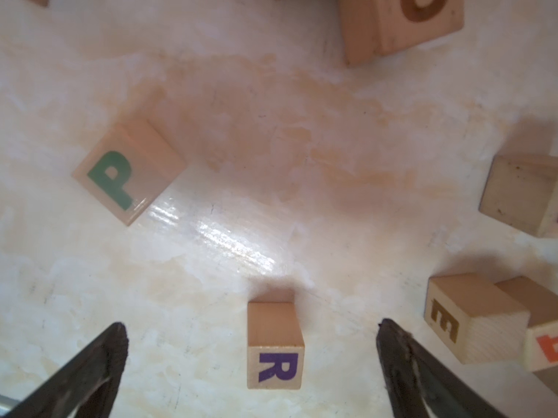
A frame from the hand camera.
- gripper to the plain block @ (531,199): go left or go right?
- right
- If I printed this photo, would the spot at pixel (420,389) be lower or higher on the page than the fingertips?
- lower
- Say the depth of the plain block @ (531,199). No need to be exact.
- about 0.11 m
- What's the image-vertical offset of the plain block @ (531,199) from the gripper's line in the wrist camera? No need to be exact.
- up by 0.03 m
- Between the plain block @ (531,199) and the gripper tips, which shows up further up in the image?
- the plain block @ (531,199)
